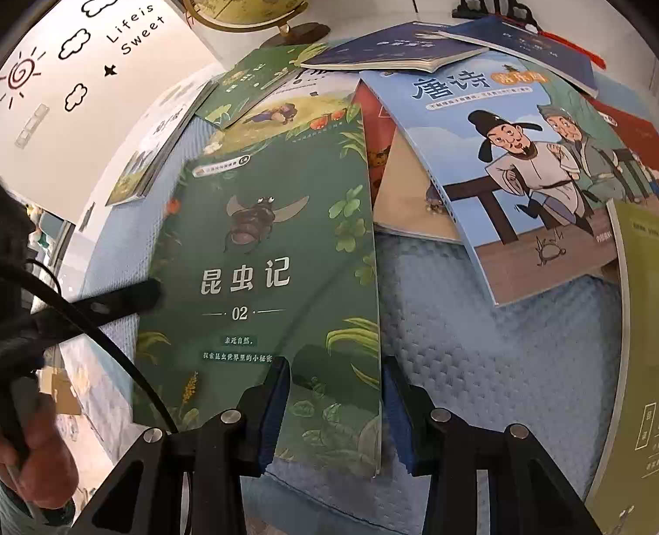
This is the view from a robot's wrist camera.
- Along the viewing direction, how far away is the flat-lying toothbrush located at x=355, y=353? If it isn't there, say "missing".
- missing
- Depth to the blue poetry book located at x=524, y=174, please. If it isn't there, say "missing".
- Approximately 10.7 centimeters.
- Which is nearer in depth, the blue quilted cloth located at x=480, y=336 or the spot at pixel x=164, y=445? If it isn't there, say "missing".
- The spot at pixel x=164, y=445.
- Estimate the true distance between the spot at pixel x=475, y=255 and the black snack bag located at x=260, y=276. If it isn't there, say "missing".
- missing
